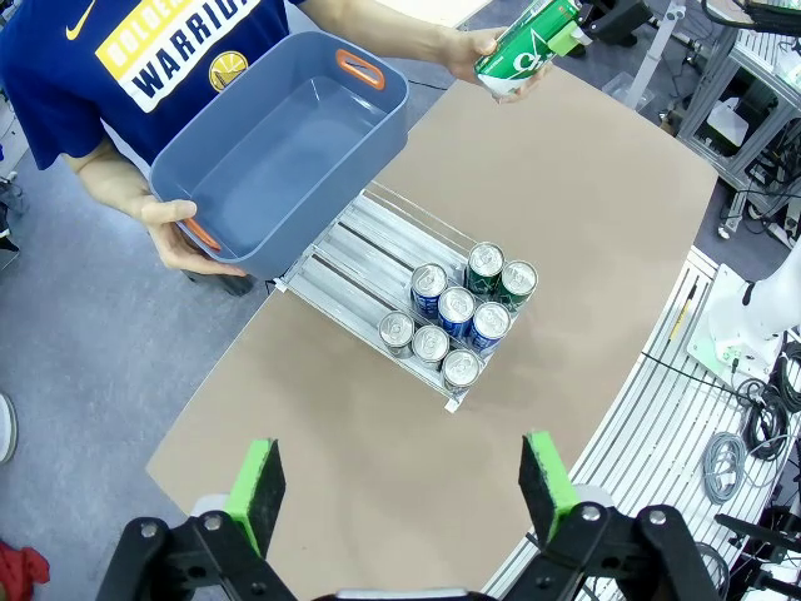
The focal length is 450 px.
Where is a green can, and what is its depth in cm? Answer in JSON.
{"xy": [518, 276], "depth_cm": 61.5}
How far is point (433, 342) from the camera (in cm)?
61.6
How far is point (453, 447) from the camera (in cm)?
69.7
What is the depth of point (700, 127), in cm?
163.6
